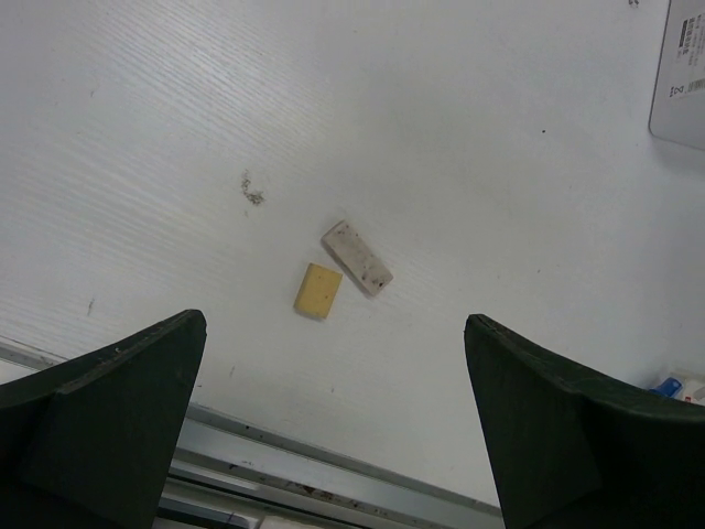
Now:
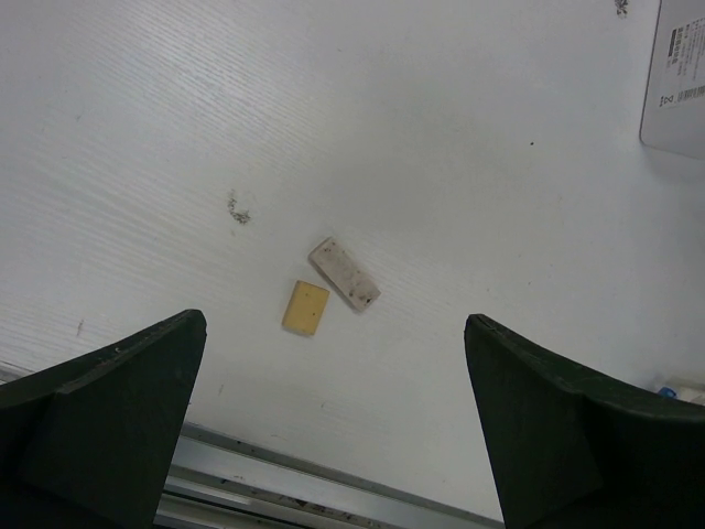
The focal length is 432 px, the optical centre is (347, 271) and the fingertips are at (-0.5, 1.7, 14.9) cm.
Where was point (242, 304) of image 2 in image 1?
[255, 286]
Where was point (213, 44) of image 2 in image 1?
[229, 22]
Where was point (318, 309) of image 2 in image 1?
[330, 292]
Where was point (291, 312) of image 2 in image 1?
[303, 295]
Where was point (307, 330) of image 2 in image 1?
[320, 313]
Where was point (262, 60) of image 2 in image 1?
[278, 38]
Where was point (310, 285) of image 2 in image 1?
[322, 268]
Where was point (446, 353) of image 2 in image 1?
[456, 339]
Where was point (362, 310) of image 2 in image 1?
[375, 294]
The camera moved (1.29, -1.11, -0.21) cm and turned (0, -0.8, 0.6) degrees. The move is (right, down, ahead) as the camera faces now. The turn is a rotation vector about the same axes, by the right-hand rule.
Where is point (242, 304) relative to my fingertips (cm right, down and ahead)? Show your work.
In image 1: (255, 286)
Lens distortion: small
Corrected for the turn = (255, 286) rotated by (0, 0.8, -0.6) degrees = (261, 287)
Disparity in x = 261 - 242 = 19 px
Pixels from centre = 261 - 347 = -86 px
Depth = (focal length * move right - pixels from centre * move ahead) / disparity = (432 * 1.29 - (-86) * (-0.21)) / 19 = (557.28 - 18.06) / 19 = 539.22 / 19 = 28.4 cm
Right of the camera = (x - centre x) * depth / focal length = (242 - 347) * 28.4 / 432 = -6.9 cm
Down from the camera = (y - centre y) * depth / focal length = (304 - 271) * 28.4 / 432 = 2.2 cm
From the fingertips = (right, down, depth) - fingertips = (-6.9, 2.2, 28.4) - (-0.5, 1.7, 14.9) = (-6.4, 0.5, 13.5) cm
Would the fingertips close on that exact spot? no
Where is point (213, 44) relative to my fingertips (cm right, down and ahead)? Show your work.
In image 1: (229, 22)
Lens distortion: small
Corrected for the turn = (229, 22) rotated by (0, 0.8, -0.6) degrees = (233, 24)
Disparity in x = 233 - 213 = 20 px
Pixels from centre = 233 - 347 = -114 px
Depth = (focal length * move right - pixels from centre * move ahead) / disparity = (432 * 1.29 - (-114) * (-0.21)) / 20 = (557.28 - 23.94) / 20 = 533.34 / 20 = 26.7 cm
Right of the camera ≈ -8.4 cm
Down from the camera ≈ -14.2 cm
From the fingertips = (right, down, depth) - fingertips = (-8.4, -14.2, 26.7) - (-0.5, 1.7, 14.9) = (-7.9, -15.9, 11.8) cm
Would the fingertips close on that exact spot? no
